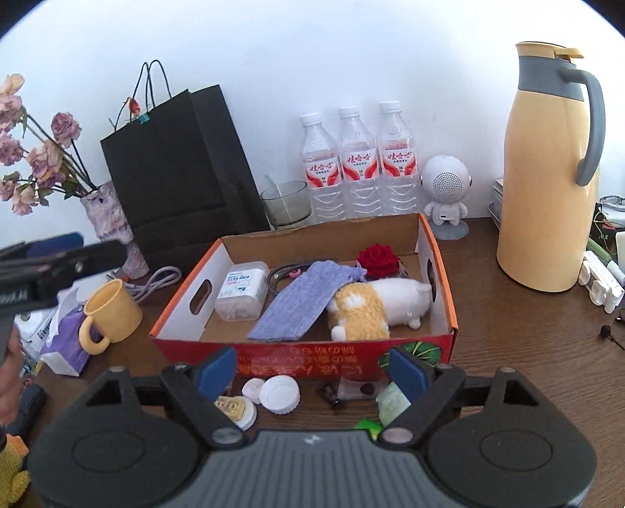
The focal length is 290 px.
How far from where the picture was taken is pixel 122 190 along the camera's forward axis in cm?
46.0

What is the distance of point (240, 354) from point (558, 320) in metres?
0.379

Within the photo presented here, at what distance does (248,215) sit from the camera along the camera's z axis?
506mm

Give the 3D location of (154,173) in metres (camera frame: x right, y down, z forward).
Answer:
(-0.280, -0.191, 0.430)

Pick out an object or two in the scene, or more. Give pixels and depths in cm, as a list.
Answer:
- plush toy (371,305): 29.5 cm
- yellow mug (111,312): 40.4 cm

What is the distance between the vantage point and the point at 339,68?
37.7 centimetres

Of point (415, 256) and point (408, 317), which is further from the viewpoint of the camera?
point (415, 256)

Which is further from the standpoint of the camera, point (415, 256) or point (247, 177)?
point (247, 177)

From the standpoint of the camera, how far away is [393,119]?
0.385 m

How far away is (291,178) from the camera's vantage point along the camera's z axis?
52.0 centimetres

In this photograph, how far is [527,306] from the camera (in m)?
0.297

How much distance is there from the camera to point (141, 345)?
411 millimetres

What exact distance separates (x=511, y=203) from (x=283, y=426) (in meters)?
0.381

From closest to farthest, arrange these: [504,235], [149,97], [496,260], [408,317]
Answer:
[408,317] → [504,235] → [496,260] → [149,97]

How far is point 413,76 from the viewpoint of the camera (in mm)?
363

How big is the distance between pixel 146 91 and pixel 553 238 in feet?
2.361

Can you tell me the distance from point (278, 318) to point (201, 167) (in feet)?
0.888

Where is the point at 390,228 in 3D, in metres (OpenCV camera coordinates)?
(0.112, -0.079, 0.414)
